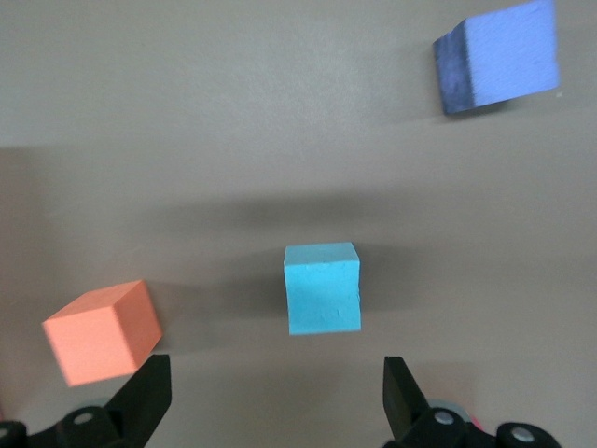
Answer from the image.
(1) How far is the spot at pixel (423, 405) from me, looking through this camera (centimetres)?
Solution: About 11.5 centimetres.
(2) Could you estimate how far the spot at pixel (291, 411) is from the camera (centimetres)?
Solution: I'd estimate 37.9 centimetres.
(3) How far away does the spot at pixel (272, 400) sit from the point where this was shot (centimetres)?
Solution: It's about 37.6 centimetres away.
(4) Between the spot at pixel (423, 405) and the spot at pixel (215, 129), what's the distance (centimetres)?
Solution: That's roughly 27.0 centimetres.
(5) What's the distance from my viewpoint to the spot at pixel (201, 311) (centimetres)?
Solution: 35.3 centimetres from the camera.
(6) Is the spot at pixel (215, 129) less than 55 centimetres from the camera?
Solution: Yes.
